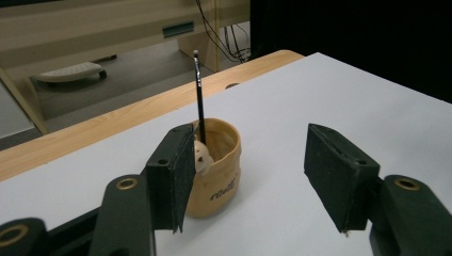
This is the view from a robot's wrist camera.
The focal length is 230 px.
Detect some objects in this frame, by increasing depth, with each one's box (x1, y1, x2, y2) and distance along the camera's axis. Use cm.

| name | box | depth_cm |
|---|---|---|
| tan ceramic cup | [187, 118, 241, 218] | 22.5 |
| white chair base | [34, 62, 107, 83] | 156.6 |

